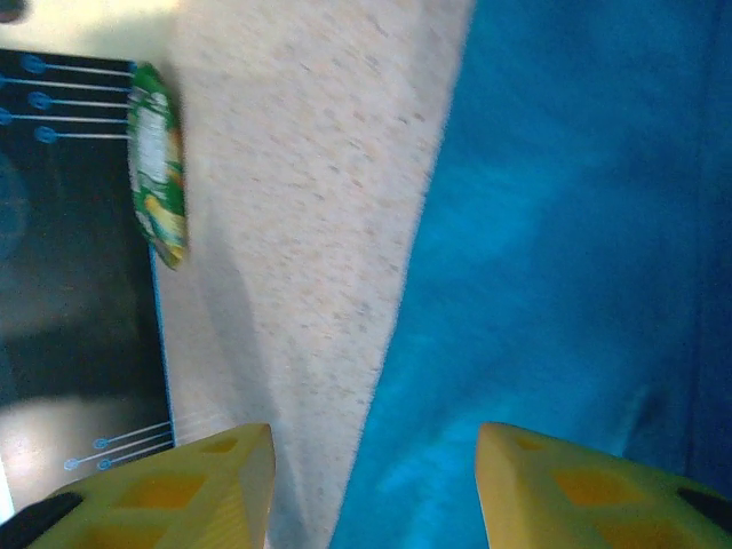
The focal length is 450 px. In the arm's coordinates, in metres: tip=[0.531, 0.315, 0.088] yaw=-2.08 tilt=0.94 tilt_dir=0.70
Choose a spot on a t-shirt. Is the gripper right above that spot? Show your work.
T-shirt: at (572, 286)
Spot straight below the gripper: (547, 371)
Gap right in the picture ~ 0.006 m
Gap up in the picture ~ 0.026 m
Picture right, in the arm's axes = (cos(yaw), sin(yaw)) = (cos(-2.08), sin(-2.08)) = (-0.487, -0.873)
Picture up, in the arm's axes = (-sin(yaw), cos(yaw)) = (0.873, -0.487)
Move = gap right * picture right + gap up * picture up = 0.006 * (-0.487, -0.873) + 0.026 * (0.873, -0.487) = (0.020, -0.018) m
New position = tip + move = (0.531, 0.315) + (0.020, -0.018) = (0.551, 0.297) m
Length of the move = sqrt(0.020**2 + (-0.018)**2) = 0.027 m
Lined up (within 0.02 m)? 0.027 >= 0.02, so no
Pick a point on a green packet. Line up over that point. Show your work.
Green packet: at (157, 183)
Spot straight below the gripper: (547, 371)
Gap right in the picture ~ -0.366 m
Gap up in the picture ~ 0.071 m
Picture right, in the arm's axes = (cos(yaw), sin(yaw)) = (cos(-2.08), sin(-2.08)) = (-0.487, -0.873)
Picture up, in the arm's axes = (-sin(yaw), cos(yaw)) = (0.873, -0.487)
Move = gap right * picture right + gap up * picture up = -0.366 * (-0.487, -0.873) + 0.071 * (0.873, -0.487) = (0.240, 0.285) m
New position = tip + move = (0.531, 0.315) + (0.240, 0.285) = (0.771, 0.600) m
Length of the move = sqrt(0.240**2 + 0.285**2) = 0.373 m
Lined up to begin with (within 0.02 m)? 0.373 >= 0.02, so no
